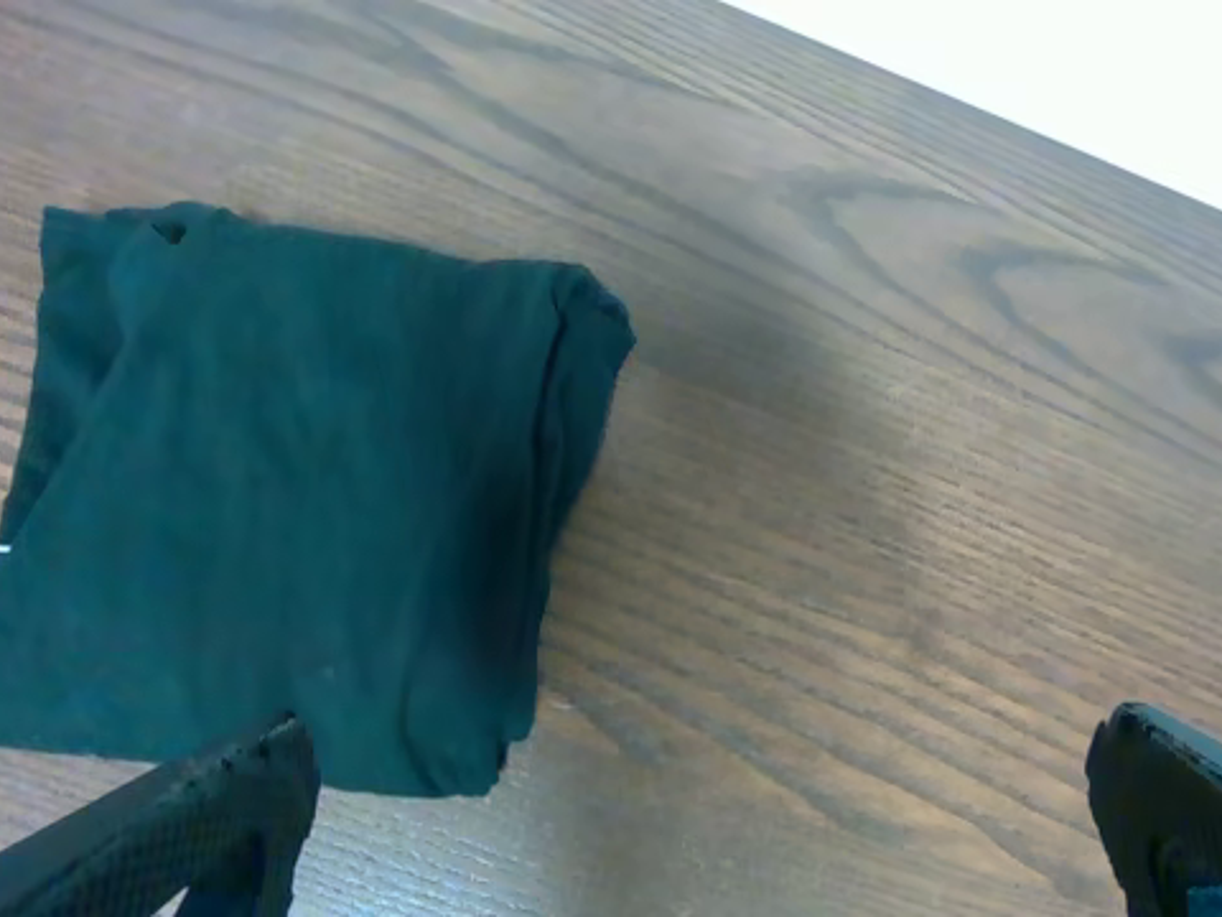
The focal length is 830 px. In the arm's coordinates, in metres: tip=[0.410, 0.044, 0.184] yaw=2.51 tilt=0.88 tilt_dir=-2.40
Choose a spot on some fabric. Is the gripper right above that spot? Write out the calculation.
Fabric: pixel (319, 411)
Going straight down, the gripper lands at: (561, 788)
Error right in the picture: about -0.089 m
Error up in the picture: about 0.111 m
Picture right, in the arm's axes = (cos(yaw), sin(yaw)) = (cos(2.51), sin(2.51)) = (-0.807, 0.590)
Picture up, in the arm's axes = (-sin(yaw), cos(yaw)) = (-0.590, -0.807)
Move = error right * picture right + error up * picture up = -0.089 * (-0.807, 0.590) + 0.111 * (-0.590, -0.807) = (0.006, -0.142) m
New position = tip + move = (0.410, 0.044) + (0.006, -0.142) = (0.416, -0.098) m
Distance to move = sqrt(0.006^2 + (-0.142)^2) = 0.142 m
Lined up (within 0.02 m)? 0.142 >= 0.02, so no
